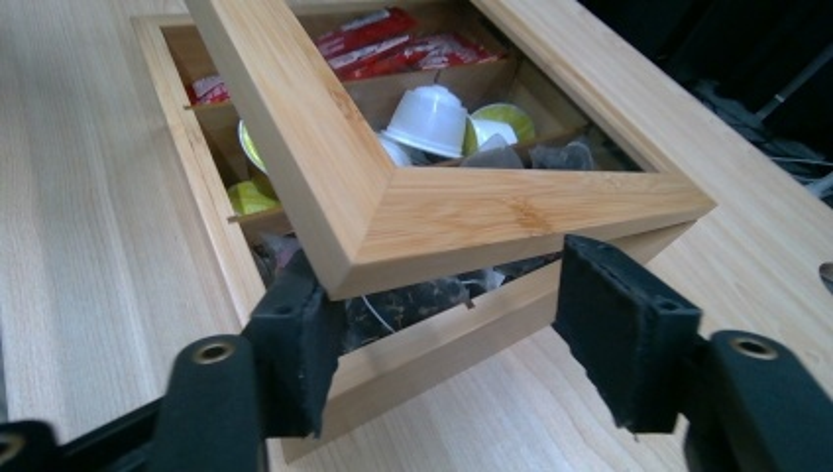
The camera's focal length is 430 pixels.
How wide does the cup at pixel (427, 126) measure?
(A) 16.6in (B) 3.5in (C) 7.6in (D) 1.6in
(D)
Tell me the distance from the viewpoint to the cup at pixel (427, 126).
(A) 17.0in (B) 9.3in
(B)
